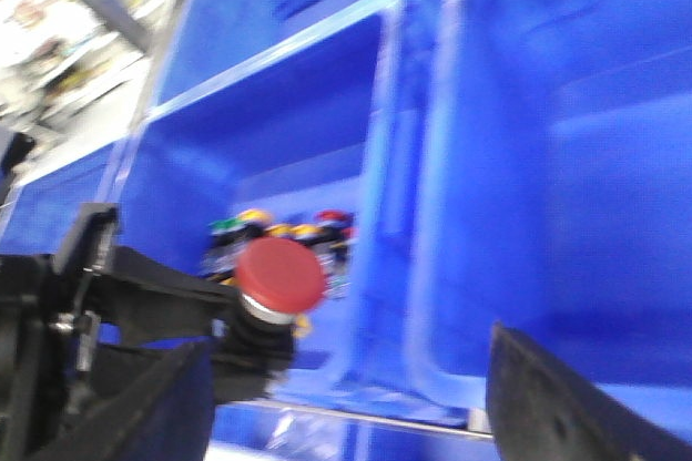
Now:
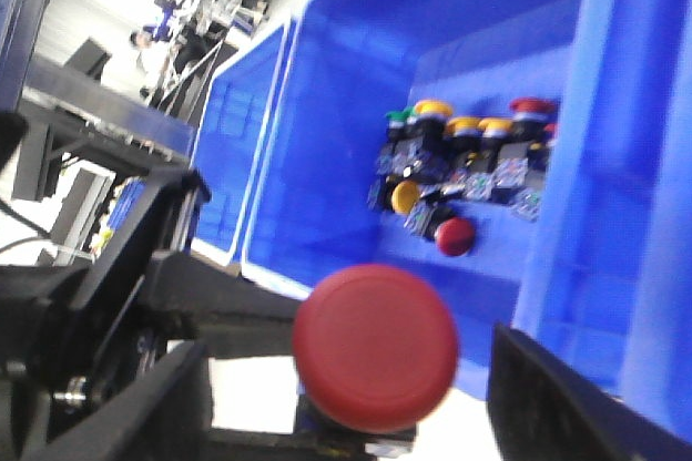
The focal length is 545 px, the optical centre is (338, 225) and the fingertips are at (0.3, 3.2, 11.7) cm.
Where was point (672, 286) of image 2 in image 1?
[429, 288]
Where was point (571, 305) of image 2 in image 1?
[374, 324]
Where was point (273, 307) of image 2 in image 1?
[192, 288]
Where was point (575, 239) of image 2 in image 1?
[374, 279]
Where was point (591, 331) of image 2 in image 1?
[385, 341]
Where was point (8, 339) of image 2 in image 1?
[17, 282]
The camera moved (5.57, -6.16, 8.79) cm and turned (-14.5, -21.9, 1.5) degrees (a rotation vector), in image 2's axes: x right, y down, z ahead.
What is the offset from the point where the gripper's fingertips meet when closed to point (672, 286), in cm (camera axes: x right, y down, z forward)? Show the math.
Same point in image 1: (429, 288)
Lens distortion: small
With the camera's turn undone = (429, 288) rotated by (14.5, 21.9, -1.5) degrees = (672, 141)
Parallax in y = 141 - 286 = -145 px
Pixels from centre = 141 - 225 = -84 px
Depth = (focal length * move down - pixels from centre * move ahead) / parallax = (545 * (-6.16) - (-84) * 8.79) / (-145) = (-3357.2 - (-738.36)) / (-145) = -2618.84 / (-145) = 18.1 cm
Right of the camera = (x - centre x) * depth / focal length = (672 - 338) * 18.1 / 545 = 11.1 cm
Down from the camera = (y - centre y) * depth / focal length = (286 - 225) * 18.1 / 545 = 2.0 cm
Offset = (right, down, depth) - fingertips = (11.1, 2.0, 18.1) - (0.3, 3.2, 11.7) = (10.8, -1.2, 6.4) cm
Between the fingers? no
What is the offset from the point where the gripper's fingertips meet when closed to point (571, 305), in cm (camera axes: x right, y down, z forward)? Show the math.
Same point in image 1: (374, 324)
Lens distortion: small
With the camera's turn undone = (374, 324) rotated by (14.5, 21.9, -1.5) degrees = (600, 182)
Parallax in y = 182 - 305 = -123 px
Pixels from centre = 182 - 225 = -43 px
Depth = (focal length * move down - pixels from centre * move ahead) / parallax = (545 * (-6.16) - (-43) * 8.79) / (-123) = (-3357.2 - (-377.97)) / (-123) = -2979.23 / (-123) = 24.2 cm
Right of the camera = (x - centre x) * depth / focal length = (571 - 338) * 24.2 / 545 = 10.3 cm
Down from the camera = (y - centre y) * depth / focal length = (305 - 225) * 24.2 / 545 = 3.6 cm
Offset = (right, down, depth) - fingertips = (10.3, 3.6, 24.2) - (0.3, 3.2, 11.7) = (10.0, 0.4, 12.5) cm
Between the fingers? no
